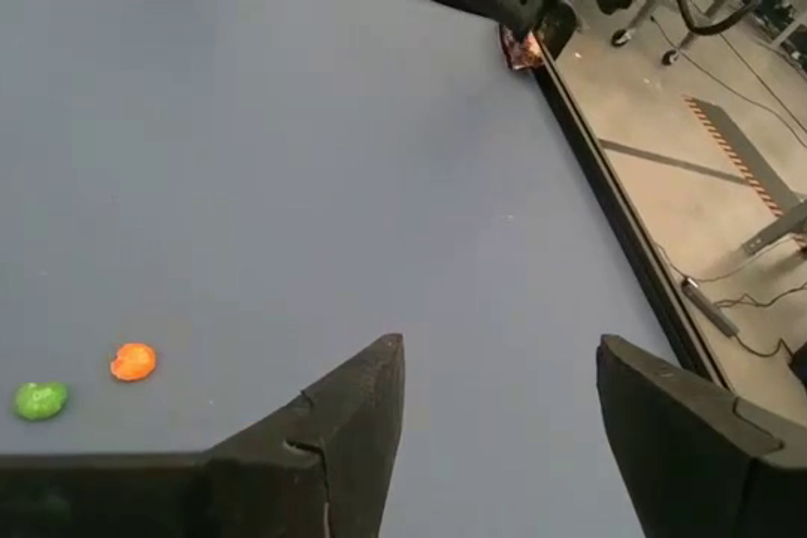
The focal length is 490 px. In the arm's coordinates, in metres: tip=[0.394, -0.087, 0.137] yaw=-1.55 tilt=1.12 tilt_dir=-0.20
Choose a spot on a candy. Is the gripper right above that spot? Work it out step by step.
Candy: at (41, 396)
Spot straight below the gripper: (349, 513)
Offset right in the picture ≈ -0.124 m
Offset up in the picture ≈ 0.025 m
Picture right, in the arm's axes = (cos(yaw), sin(yaw)) = (cos(-1.55), sin(-1.55)) = (0.021, -1.000)
Picture up, in the arm's axes = (-sin(yaw), cos(yaw)) = (1.000, 0.021)
Move = offset right × picture right + offset up × picture up = -0.124 × (0.021, -1.000) + 0.025 × (1.000, 0.021) = (0.022, 0.125) m
New position = tip + move = (0.394, -0.087) + (0.022, 0.125) = (0.416, 0.038) m
Length of the move = √(0.022² + 0.125²) = 0.127 m
Lined up (within 0.02 m)? 0.127 ≥ 0.02, so no
